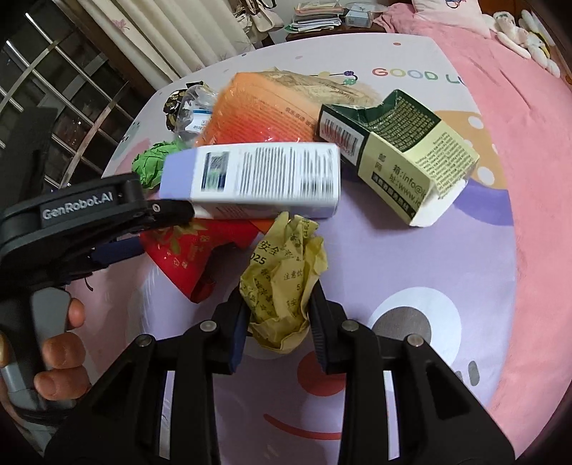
Q1. Which would the camera see as farther away: the spot at pixel (413, 348) or the spot at pixel (294, 235)?
A1. spot at pixel (294, 235)

Q2. Would the spot at pixel (270, 44) be more than 540 millimeters from the camera in this shot? Return a boolean.
A2. true

Q3. Where along the depth axis is the spot at pixel (348, 353), counting from the camera in millimetres? Digits only.
A3. 64

Q4. Is the spot at pixel (251, 179) farther from the camera than the spot at pixel (122, 341)? Return a boolean.
A4. false

Q5. What depth does the camera see the spot at pixel (236, 377) at in millimetres? Digits only.
A5. 130

